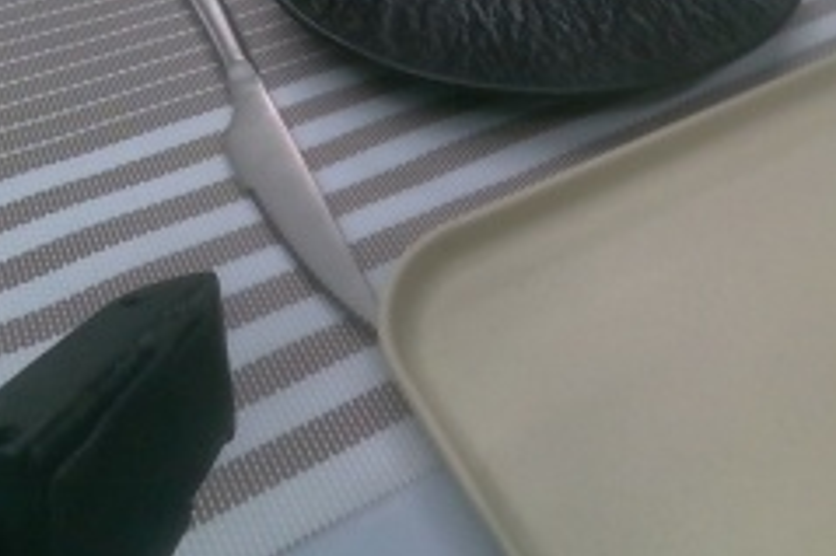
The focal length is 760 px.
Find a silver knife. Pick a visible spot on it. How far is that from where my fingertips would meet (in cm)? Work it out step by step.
Where the fingertips would meet: pixel (554, 306), depth ≈ 11.4 cm
Silver knife: pixel (271, 169), depth ≈ 23.4 cm
Forward = object depth - fingertip depth = 23.4 - 11.4 = 12.0 cm
Right of the fingertips ≈ -7.7 cm
Down from the fingertips ≈ -3.4 cm
Distance = sqrt(forward^2 + right^2 + down^2) = sqrt(12.0^2 + (-7.7)^2 + (-3.4)^2) = 14.7 cm
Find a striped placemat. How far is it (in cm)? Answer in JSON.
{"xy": [50, 75], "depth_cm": 26.6}
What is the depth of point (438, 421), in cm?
18.1
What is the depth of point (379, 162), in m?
0.242
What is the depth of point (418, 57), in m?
0.245
